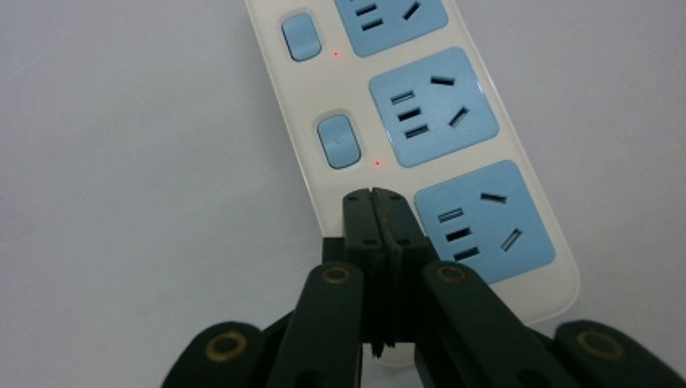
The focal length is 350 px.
The camera sees the white power strip at (x=348, y=189) at a depth of twelve centimetres.
Relative to the camera, the white table at (x=128, y=201) sits at a depth of sixteen centimetres.
Weighing point (x=156, y=304) against the small red light at (x=376, y=162) for camera distance, the nearer is the small red light at (x=376, y=162).
Point (x=426, y=18) sits twelve centimetres from the camera.
The range offset of point (x=533, y=157) beyond point (x=602, y=333) is eight centimetres.
The estimated depth of point (x=371, y=164) from the camera is twelve centimetres.
Along the optical axis, point (x=269, y=194) is offset behind point (x=393, y=217) by six centimetres.
The actual distance between the small red light at (x=376, y=162) and point (x=602, y=333) is close to seven centimetres.
